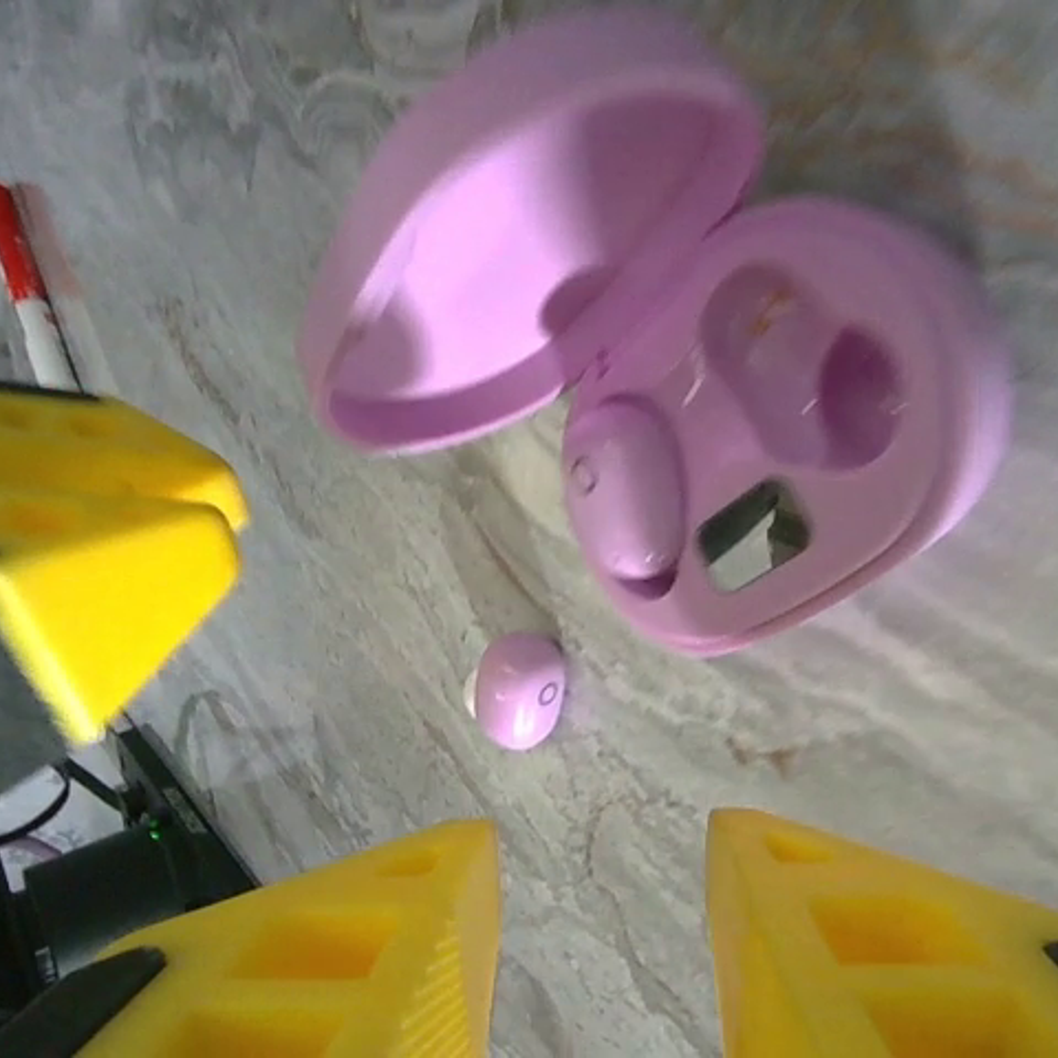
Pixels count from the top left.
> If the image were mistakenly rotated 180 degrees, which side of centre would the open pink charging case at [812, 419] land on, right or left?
left
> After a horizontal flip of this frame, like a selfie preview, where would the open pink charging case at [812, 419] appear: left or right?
left
